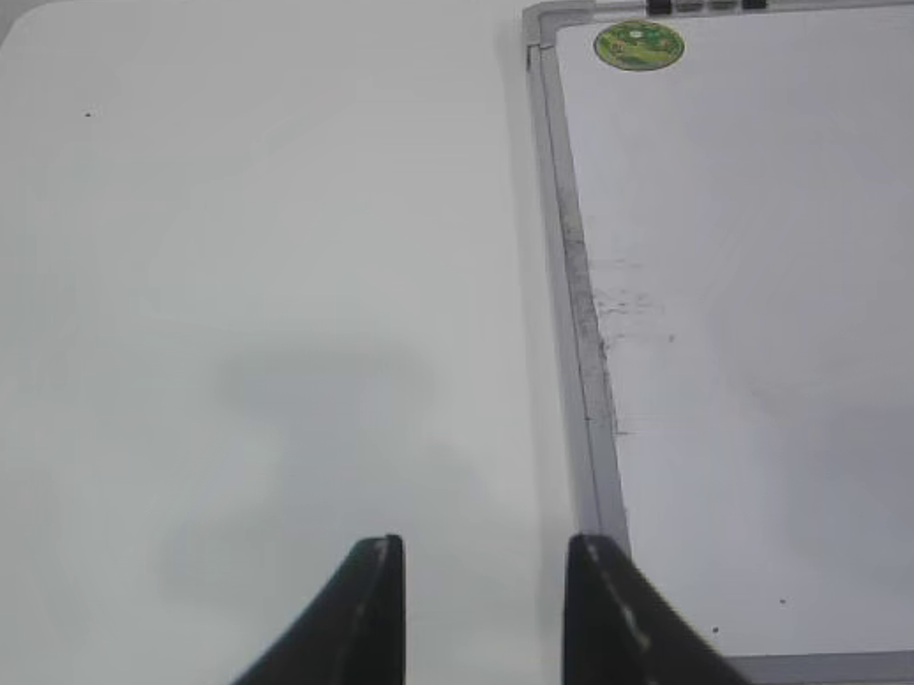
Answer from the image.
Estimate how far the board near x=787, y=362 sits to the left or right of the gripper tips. right 0.137 m
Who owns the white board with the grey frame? I can't tell from the photo who owns the board.
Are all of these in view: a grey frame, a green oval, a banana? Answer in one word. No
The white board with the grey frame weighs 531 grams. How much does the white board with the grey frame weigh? The white board weighs 531 grams.
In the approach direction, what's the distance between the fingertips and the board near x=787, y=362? 0.263 m
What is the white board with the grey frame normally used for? It is normally used for writing or drawing on with markers that can be wiped off.
